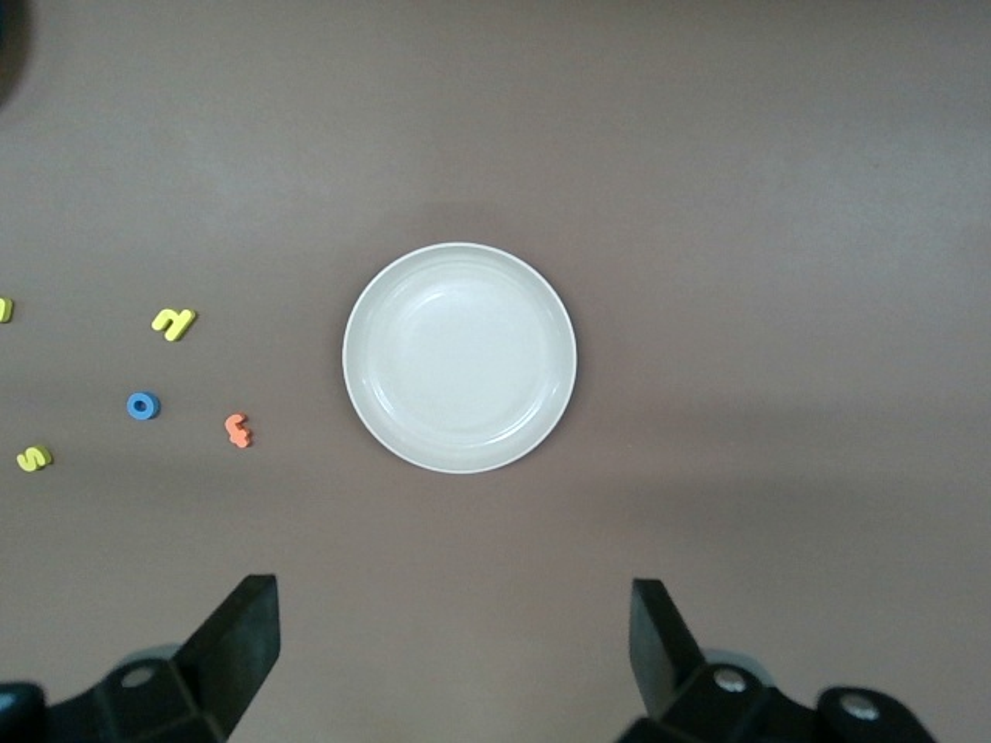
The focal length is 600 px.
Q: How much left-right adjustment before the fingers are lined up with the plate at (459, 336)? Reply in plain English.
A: Best guess: 0.021 metres left.
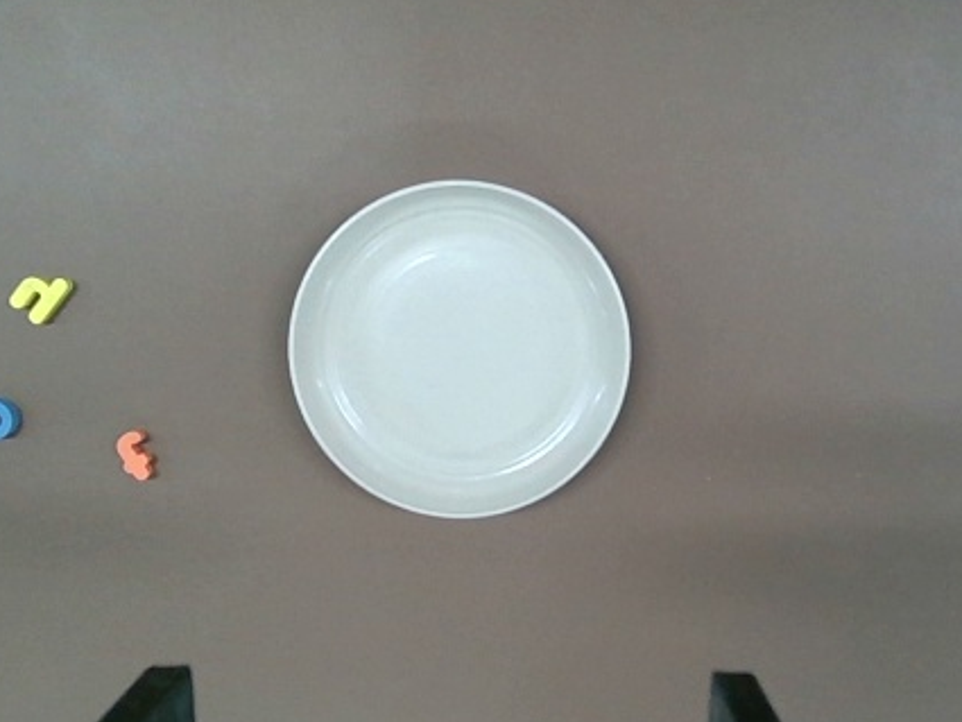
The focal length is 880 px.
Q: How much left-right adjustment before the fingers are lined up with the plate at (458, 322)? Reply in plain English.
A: Best guess: 0.021 metres left.
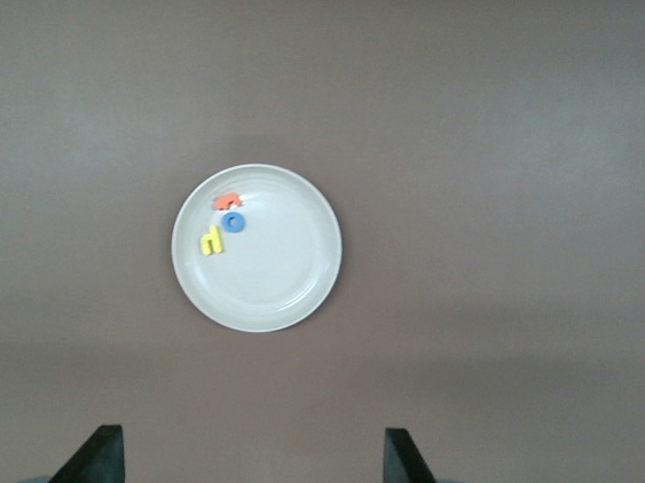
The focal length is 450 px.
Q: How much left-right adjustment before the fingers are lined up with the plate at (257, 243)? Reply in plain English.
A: Best guess: 0.022 metres left.
